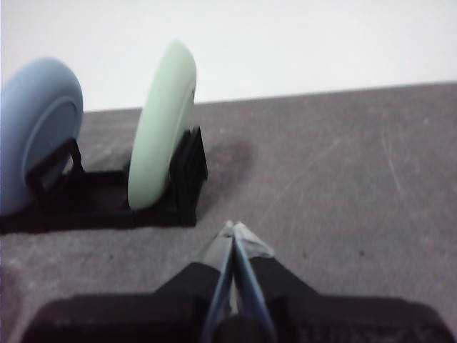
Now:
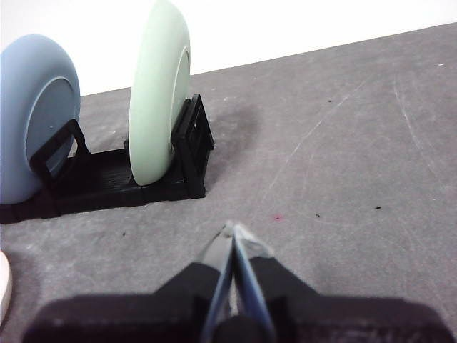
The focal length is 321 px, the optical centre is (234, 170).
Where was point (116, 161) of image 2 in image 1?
[110, 182]
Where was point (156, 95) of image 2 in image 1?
[161, 126]
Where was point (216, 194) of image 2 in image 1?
[206, 225]
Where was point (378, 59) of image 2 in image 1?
[368, 109]
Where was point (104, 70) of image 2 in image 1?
[106, 90]
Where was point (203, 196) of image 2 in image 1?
[194, 225]
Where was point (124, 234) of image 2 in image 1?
[112, 257]
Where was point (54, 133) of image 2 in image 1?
[53, 150]
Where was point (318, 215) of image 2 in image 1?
[304, 255]
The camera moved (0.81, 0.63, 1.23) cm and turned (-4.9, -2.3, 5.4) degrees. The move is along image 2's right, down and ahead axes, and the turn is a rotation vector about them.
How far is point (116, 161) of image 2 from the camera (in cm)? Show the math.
In image 1: (110, 182)
Lens distortion: small
Without the rotation = (110, 182) rotated by (4.9, 2.3, -5.4) degrees = (125, 165)
Parallax in x = 125 - 116 = 9 px, too small to triangulate
Estimated depth ~ 46.1 cm
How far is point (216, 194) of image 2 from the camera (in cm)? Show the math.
In image 1: (206, 225)
Lens distortion: small
Without the rotation = (206, 225) rotated by (4.9, 2.3, -5.4) degrees = (223, 199)
Parallax in x = 223 - 216 = 7 px, too small to triangulate
Estimated depth ~ 35.8 cm
